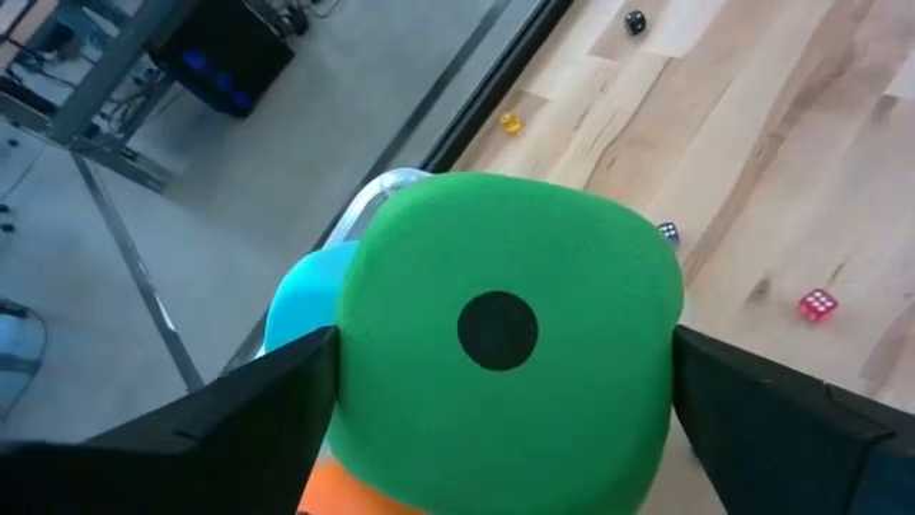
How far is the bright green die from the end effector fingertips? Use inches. 0.5
